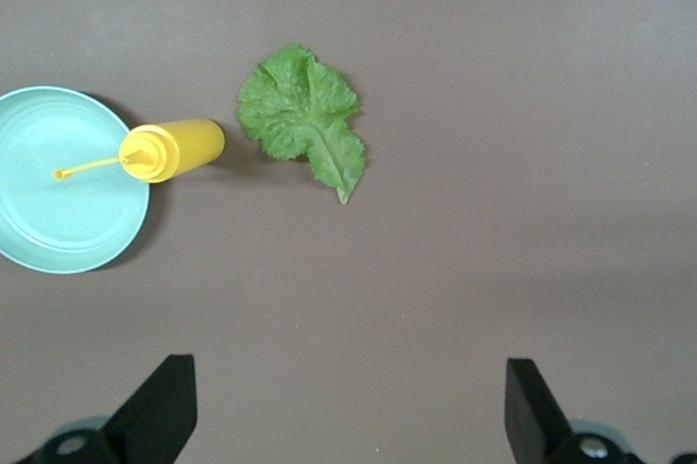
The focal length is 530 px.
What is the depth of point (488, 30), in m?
0.546
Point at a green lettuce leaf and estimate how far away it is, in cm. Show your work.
Location: (298, 101)
Edges: (250, 76), (364, 152)
Apparent size = sqrt((364 - 250)^2 + (152 - 76)^2) = 137 px
Physical size: about 14.2 cm
Distance = focal length * physical size / apparent size = 530 * 14.2 / 137 = 54.9 cm
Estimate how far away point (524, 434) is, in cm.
12.7
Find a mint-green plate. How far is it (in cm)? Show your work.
Location: (55, 227)
Edges: (19, 90), (82, 271)
Apparent size = sqrt((82 - 19)^2 + (271 - 90)^2) = 192 px
Physical size: about 19.7 cm
Distance = focal length * physical size / apparent size = 530 * 19.7 / 192 = 54.4 cm
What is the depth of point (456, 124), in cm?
56.2
